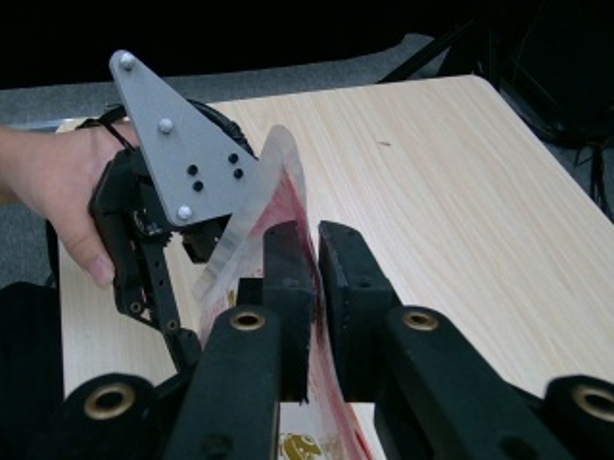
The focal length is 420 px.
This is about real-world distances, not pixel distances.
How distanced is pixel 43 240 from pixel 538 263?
1.067m

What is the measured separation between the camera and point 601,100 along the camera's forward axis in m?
1.389

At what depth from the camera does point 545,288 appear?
1.462 ft

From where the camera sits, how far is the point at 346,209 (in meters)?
0.457

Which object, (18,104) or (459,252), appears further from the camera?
(18,104)

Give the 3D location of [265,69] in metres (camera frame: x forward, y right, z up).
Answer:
(1.435, -0.144, 0.555)

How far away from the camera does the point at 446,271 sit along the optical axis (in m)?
0.436

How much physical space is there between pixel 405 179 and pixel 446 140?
95 millimetres

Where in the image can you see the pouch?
[279, 181]

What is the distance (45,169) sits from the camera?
22.7cm

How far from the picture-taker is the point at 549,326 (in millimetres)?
421

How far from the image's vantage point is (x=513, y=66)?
1.475m

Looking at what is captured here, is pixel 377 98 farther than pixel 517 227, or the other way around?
pixel 377 98

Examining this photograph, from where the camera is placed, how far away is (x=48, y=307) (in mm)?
416

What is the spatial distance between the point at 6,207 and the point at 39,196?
103.3 centimetres

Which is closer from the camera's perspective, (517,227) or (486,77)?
(517,227)

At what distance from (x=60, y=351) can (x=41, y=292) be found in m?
0.085

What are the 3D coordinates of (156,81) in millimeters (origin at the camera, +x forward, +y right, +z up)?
(163, -61, 60)
